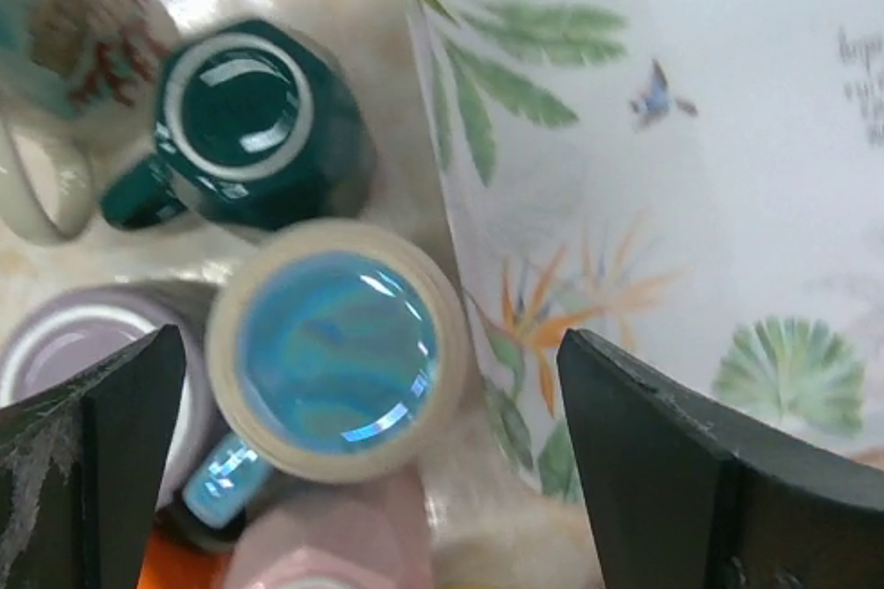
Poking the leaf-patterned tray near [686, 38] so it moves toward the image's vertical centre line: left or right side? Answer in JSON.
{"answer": "right"}

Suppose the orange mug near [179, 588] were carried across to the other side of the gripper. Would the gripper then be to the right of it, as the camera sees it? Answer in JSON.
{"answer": "no"}

